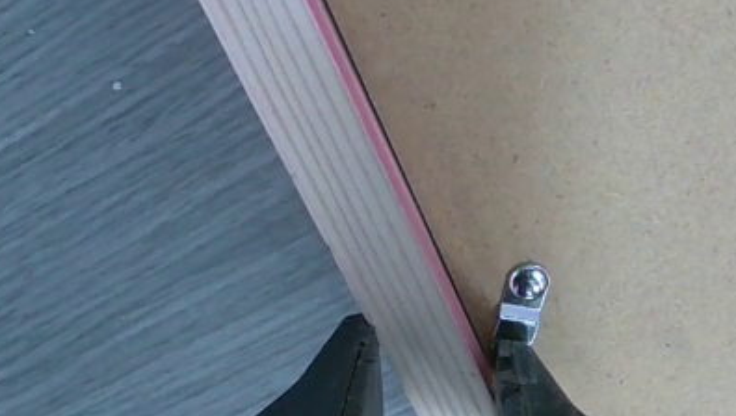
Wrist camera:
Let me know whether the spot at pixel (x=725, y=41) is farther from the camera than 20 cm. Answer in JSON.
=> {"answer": false}
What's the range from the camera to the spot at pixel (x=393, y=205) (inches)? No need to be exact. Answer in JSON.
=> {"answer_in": 5}
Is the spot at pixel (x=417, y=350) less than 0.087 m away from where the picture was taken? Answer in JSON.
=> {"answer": false}
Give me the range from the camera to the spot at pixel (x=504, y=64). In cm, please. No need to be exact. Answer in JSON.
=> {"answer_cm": 13}
